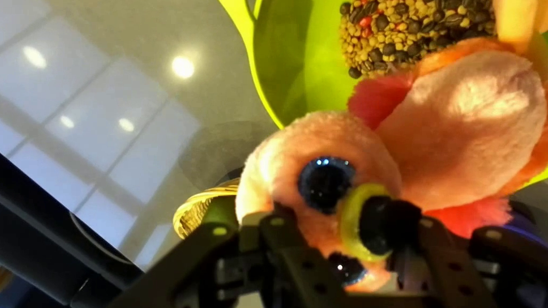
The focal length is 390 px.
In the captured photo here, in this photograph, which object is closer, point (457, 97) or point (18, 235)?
point (457, 97)

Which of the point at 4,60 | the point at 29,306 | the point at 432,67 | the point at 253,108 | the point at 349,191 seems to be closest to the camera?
the point at 349,191

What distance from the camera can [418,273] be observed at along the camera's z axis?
105mm

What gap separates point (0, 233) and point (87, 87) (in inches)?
76.14

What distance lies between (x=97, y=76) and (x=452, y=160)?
40.2 cm

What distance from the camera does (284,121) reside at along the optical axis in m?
0.29

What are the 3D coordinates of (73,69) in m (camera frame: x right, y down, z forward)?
(-0.230, -0.098, 0.446)

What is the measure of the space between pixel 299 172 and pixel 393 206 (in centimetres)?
3.5

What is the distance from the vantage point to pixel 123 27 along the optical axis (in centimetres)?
38.0

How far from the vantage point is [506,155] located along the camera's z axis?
6.10 inches

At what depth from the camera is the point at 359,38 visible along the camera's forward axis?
296 millimetres

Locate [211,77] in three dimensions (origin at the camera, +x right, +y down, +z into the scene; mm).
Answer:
(-62, -76, 387)

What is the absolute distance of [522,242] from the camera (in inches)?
4.64

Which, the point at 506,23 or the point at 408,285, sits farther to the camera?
the point at 506,23

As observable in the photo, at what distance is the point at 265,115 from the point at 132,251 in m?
0.54

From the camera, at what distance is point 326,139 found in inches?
5.86

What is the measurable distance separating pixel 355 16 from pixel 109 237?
67.8cm

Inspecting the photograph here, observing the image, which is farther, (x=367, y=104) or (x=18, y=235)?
(x=18, y=235)

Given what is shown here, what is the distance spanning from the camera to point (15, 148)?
63.5 centimetres

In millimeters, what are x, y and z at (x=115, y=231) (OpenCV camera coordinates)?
(-305, 150, 739)

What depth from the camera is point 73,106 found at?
498 millimetres

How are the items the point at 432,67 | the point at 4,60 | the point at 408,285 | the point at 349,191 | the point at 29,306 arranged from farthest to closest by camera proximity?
the point at 29,306, the point at 4,60, the point at 432,67, the point at 349,191, the point at 408,285

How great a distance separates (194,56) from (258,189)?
256mm
